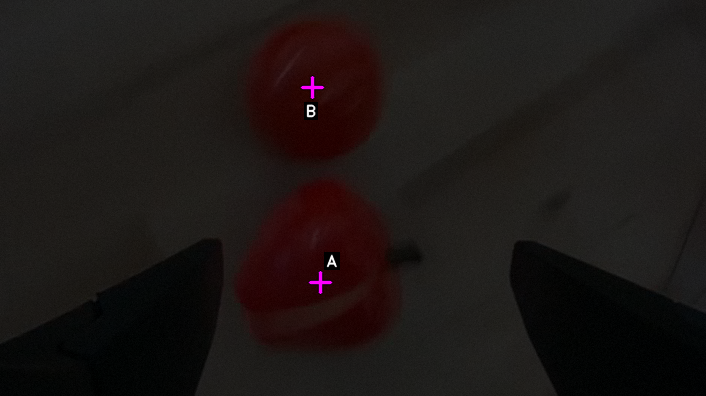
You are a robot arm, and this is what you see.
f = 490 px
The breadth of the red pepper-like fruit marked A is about 5 cm.
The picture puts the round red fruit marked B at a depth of 17 cm.
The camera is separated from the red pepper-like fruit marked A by 15 cm.
